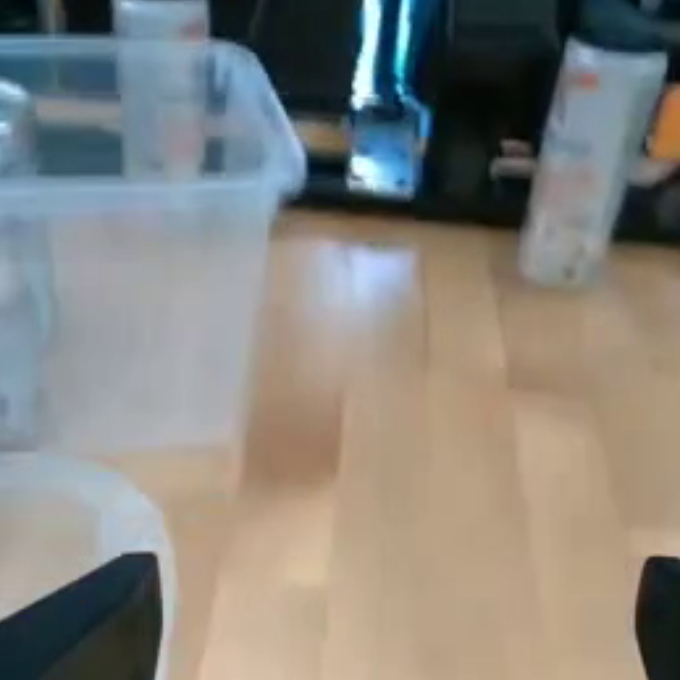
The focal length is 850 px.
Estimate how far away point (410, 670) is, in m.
0.350
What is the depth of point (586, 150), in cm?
51.9
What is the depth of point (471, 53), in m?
0.559
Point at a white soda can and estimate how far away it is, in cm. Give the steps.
Location: (607, 95)
Edges: (555, 285), (618, 50)
Size in the image = sqrt((618 - 555)^2 + (285 - 50)^2) = 243 px
True size ≈ 15.0 cm
Depth = focal length * true size / size in the image = 850 * 15.0 / 243 = 52.5 cm
